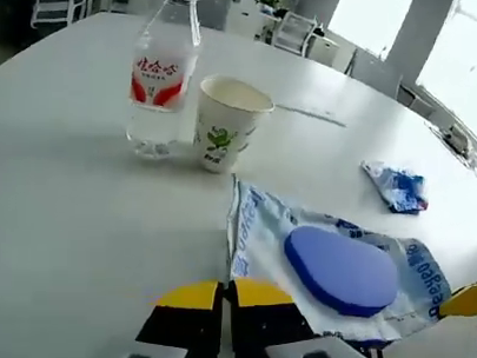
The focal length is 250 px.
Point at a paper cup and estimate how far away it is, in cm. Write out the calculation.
Pixel: (231, 97)
Opposite edges: (197, 152), (245, 84)
Apparent size = sqrt((245 - 197)^2 + (152 - 84)^2) = 83 px
Physical size: about 8.8 cm
Depth = focal length * physical size / apparent size = 250 * 8.8 / 83 = 26.5 cm
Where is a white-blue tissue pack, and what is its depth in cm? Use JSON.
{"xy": [262, 220], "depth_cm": 15.9}
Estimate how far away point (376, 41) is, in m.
2.685
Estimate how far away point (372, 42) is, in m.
2.761
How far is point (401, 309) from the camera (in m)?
0.137
